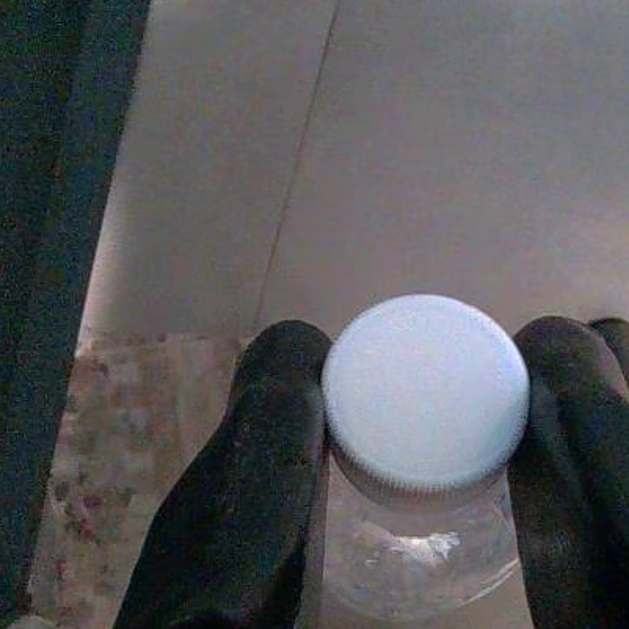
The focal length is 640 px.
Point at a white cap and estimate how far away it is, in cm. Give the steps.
Position in the image: (424, 378)
Edge pixels: (325, 394), (527, 394)
Size in pixels = 527 − 325 = 202 px
Physical size ≈ 2.7 cm
Depth = focal length × physical size / size in pixels = 640 × 2.7 / 202 = 8.6 cm
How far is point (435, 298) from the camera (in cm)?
9.3
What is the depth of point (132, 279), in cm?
71.6
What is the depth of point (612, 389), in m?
0.079
